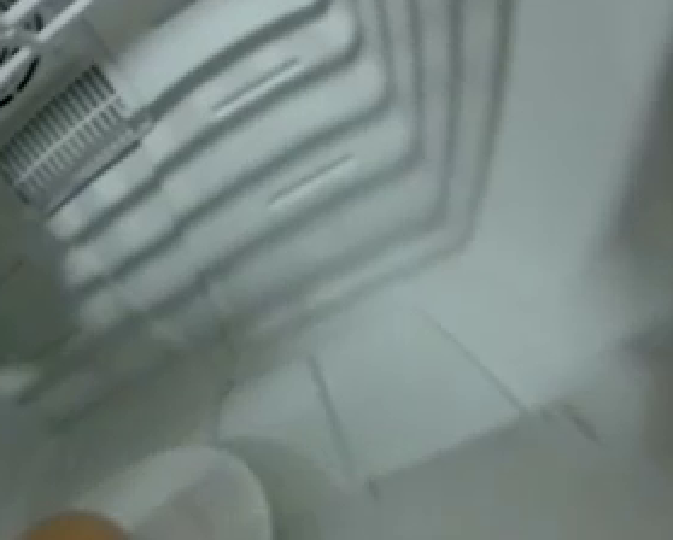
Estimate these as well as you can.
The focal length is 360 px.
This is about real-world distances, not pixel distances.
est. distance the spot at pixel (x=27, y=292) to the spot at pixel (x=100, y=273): 5.6 cm
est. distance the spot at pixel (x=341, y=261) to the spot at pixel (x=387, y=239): 3.1 cm
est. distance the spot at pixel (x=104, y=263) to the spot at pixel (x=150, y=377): 8.6 cm
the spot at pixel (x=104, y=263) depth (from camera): 19.7 cm
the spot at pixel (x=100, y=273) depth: 19.8 cm
